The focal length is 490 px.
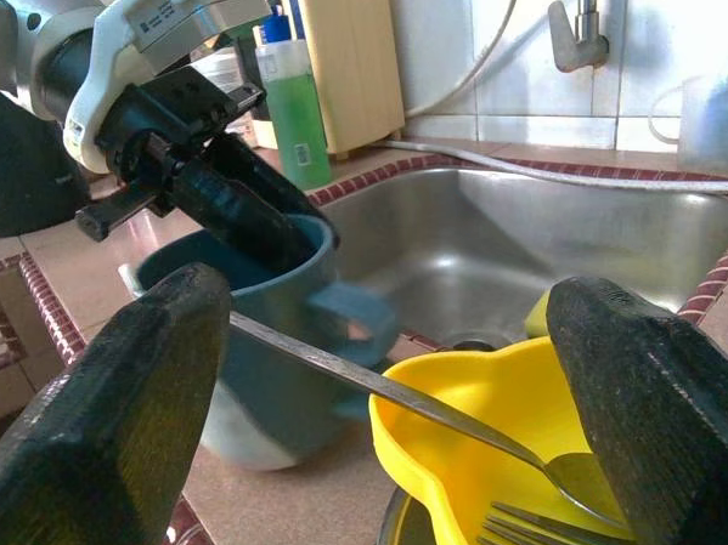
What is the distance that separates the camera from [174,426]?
0.072 metres

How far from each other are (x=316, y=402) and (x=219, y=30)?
0.472 ft

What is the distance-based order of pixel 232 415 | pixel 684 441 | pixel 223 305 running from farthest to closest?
1. pixel 232 415
2. pixel 223 305
3. pixel 684 441

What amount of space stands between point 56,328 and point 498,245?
0.479m

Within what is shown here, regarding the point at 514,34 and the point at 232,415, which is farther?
the point at 514,34

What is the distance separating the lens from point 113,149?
0.196 m

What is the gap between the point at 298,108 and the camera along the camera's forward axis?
560 millimetres

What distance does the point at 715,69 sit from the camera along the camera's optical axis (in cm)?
45.5

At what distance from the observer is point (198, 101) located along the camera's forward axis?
0.684 feet

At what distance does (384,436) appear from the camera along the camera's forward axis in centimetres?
13.8

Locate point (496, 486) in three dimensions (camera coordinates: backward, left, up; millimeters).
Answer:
(-153, -41, -66)

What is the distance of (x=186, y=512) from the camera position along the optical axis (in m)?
0.204

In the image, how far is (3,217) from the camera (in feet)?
2.066

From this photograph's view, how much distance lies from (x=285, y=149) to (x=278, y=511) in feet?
1.521

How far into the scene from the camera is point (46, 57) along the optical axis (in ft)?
0.640

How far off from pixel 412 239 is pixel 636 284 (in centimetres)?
27.1

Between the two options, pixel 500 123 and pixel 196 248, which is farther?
pixel 500 123

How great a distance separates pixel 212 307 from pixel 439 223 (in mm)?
583

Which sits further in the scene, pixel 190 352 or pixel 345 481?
pixel 345 481

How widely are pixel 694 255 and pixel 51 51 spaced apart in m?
0.492

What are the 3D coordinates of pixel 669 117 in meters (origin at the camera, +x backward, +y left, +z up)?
(-0.498, -0.311, 0.159)

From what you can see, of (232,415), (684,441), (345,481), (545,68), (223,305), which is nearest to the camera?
(684,441)

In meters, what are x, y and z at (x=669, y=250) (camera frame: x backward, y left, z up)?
(-0.461, -0.286, 0.021)
